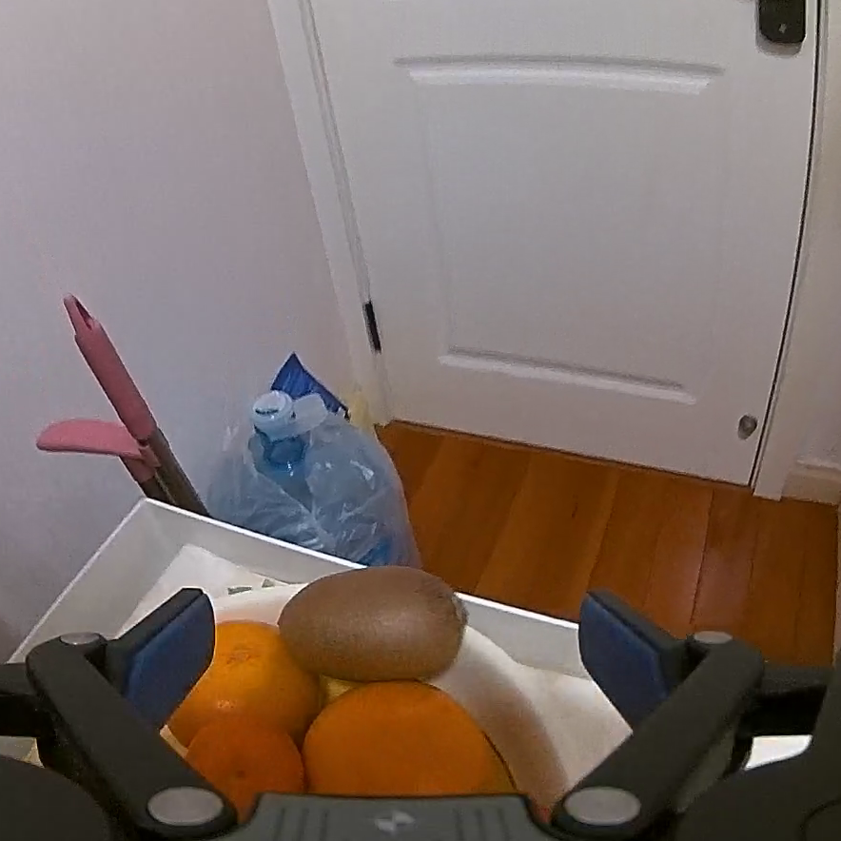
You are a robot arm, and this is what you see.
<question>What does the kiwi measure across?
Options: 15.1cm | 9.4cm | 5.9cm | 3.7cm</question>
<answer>3.7cm</answer>
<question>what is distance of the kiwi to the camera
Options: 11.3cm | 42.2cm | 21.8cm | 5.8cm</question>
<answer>21.8cm</answer>
